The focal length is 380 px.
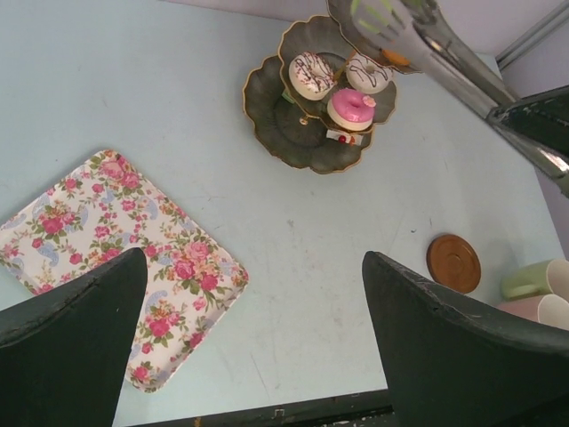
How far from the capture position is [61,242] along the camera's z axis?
1.635 feet

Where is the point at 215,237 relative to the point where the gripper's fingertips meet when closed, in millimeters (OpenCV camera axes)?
(-93, 18, 431)

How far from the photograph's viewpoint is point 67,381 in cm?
8.5

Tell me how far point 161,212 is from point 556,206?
2.761 feet

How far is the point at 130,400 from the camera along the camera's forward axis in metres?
0.469

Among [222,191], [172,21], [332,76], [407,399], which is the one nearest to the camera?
[407,399]

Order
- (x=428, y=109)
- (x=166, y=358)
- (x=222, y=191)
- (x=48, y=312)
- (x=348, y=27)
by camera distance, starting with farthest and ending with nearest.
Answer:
(x=428, y=109), (x=222, y=191), (x=166, y=358), (x=348, y=27), (x=48, y=312)

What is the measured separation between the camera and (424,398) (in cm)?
9.7

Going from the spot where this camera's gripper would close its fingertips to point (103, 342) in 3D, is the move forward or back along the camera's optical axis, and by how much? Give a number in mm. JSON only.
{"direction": "back", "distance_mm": 43}

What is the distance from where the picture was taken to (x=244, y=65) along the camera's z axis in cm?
70.4

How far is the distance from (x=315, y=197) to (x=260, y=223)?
11.2cm

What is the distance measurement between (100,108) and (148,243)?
0.762 feet

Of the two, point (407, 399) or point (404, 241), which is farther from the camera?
point (404, 241)

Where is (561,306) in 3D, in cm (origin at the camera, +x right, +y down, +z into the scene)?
(43.0, 14.5, 62.2)

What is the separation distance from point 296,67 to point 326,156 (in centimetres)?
17.7

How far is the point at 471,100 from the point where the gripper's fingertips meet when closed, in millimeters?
331

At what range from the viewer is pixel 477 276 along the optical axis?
718 mm

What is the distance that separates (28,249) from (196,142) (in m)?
0.290

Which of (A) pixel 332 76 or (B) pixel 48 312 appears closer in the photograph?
(B) pixel 48 312

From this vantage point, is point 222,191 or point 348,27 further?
point 222,191

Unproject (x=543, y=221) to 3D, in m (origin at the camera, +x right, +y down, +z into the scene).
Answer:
(0.542, 0.018, 0.838)

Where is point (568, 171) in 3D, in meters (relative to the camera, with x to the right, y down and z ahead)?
(0.241, -0.036, 0.341)

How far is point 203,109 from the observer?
0.644m

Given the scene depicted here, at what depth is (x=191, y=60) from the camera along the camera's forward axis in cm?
66.9

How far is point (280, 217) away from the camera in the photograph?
62.9cm

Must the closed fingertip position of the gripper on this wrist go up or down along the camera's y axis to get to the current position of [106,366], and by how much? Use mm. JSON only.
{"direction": "down", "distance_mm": 27}

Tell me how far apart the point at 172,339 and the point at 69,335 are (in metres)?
0.457
